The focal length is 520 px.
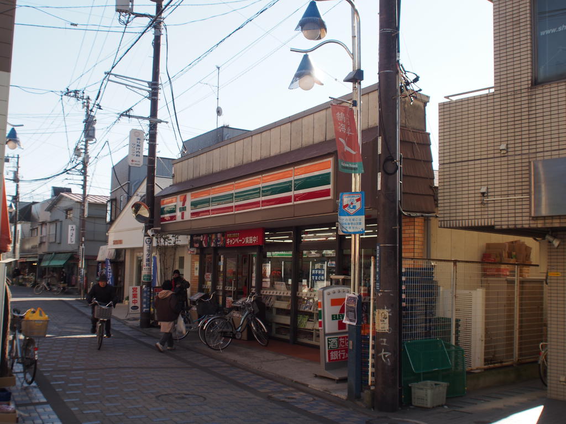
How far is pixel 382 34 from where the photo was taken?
7.84m

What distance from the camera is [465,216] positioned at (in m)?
8.33

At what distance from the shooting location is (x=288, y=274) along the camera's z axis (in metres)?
13.5

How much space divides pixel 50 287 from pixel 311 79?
40.1 m

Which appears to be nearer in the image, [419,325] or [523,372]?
[419,325]

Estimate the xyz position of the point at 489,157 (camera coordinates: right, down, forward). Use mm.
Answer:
(3275, -873, 8180)

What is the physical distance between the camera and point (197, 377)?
31.0 feet

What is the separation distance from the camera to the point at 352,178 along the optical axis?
27.3ft

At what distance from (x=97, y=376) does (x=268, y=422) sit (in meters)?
3.79

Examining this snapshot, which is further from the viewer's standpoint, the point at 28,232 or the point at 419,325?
the point at 28,232

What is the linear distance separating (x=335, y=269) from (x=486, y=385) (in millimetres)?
4061

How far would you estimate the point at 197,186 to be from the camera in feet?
48.9

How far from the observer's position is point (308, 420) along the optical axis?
694 centimetres

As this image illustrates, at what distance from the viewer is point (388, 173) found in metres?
7.64

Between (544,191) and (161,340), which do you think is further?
(161,340)

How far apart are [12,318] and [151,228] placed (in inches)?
311

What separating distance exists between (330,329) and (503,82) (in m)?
5.05

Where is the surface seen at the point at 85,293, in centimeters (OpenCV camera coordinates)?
(-1314, 546, 3428)

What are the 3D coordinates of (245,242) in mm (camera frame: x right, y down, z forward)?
(-1093, 886, 14891)

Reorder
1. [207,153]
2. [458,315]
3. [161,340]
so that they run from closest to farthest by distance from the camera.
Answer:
[458,315], [161,340], [207,153]

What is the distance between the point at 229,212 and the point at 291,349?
3.80 meters

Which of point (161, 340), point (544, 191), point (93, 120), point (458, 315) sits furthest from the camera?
point (93, 120)

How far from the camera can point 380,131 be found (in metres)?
7.92
